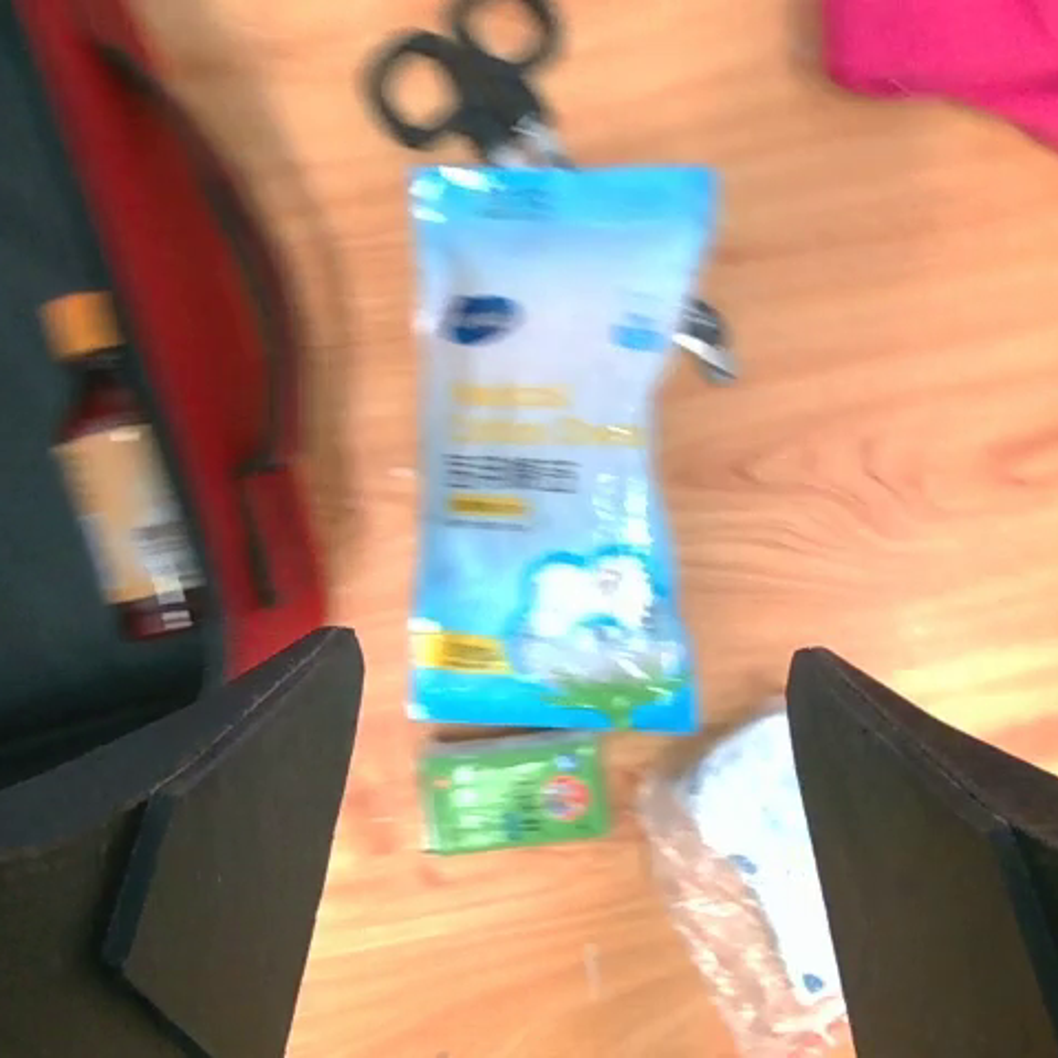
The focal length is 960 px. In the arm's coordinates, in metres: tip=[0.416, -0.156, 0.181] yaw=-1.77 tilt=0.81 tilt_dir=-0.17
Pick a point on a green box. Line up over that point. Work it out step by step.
Green box: pixel (514, 792)
Spot straight below the gripper: (590, 569)
Gap right in the picture ≈ -0.023 m
Gap up in the picture ≈ -0.072 m
Picture right, in the arm's axes = (cos(yaw), sin(yaw)) = (cos(-1.77), sin(-1.77)) = (-0.198, -0.980)
Picture up, in the arm's axes = (-sin(yaw), cos(yaw)) = (0.980, -0.198)
Move = gap right * picture right + gap up * picture up = -0.023 * (-0.198, -0.980) + (-0.072) * (0.980, -0.198) = (-0.066, 0.037) m
Goal = tip + move = (0.416, -0.156) + (-0.066, 0.037) = (0.350, -0.119) m
Length of the move = sqrt((-0.066)^2 + 0.037^2) = 0.076 m
Lined up already (within 0.02 m)? 0.076 >= 0.02, so no
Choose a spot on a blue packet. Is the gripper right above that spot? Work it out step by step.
Blue packet: pixel (560, 252)
Spot straight below the gripper: (590, 569)
Gap right in the picture ≈ -0.011 m
Gap up in the picture ≈ 0.096 m
Picture right, in the arm's axes = (cos(yaw), sin(yaw)) = (cos(-1.77), sin(-1.77)) = (-0.198, -0.980)
Picture up, in the arm's axes = (-sin(yaw), cos(yaw)) = (0.980, -0.198)
Move = gap right * picture right + gap up * picture up = -0.011 * (-0.198, -0.980) + 0.096 * (0.980, -0.198) = (0.096, -0.008) m
Goal = tip + move = (0.416, -0.156) + (0.096, -0.008) = (0.512, -0.164) m
Length of the move = sqrt(0.096^2 + (-0.008)^2) = 0.096 m
Lined up (within 0.02 m)? 0.096 >= 0.02, so no
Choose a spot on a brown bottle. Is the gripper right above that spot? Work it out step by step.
Brown bottle: pixel (106, 450)
Spot straight below the gripper: (590, 569)
Gap right in the picture ≈ -0.134 m
Gap up in the picture ≈ 0.034 m
Picture right, in the arm's axes = (cos(yaw), sin(yaw)) = (cos(-1.77), sin(-1.77)) = (-0.198, -0.980)
Picture up, in the arm's axes = (-sin(yaw), cos(yaw)) = (0.980, -0.198)
Move = gap right * picture right + gap up * picture up = -0.134 * (-0.198, -0.980) + 0.034 * (0.980, -0.198) = (0.060, 0.125) m
Goal = tip + move = (0.416, -0.156) + (0.060, 0.125) = (0.476, -0.031) m
Length of the move = sqrt(0.060^2 + 0.125^2) = 0.139 m
Lined up (within 0.02 m)? 0.139 >= 0.02, so no
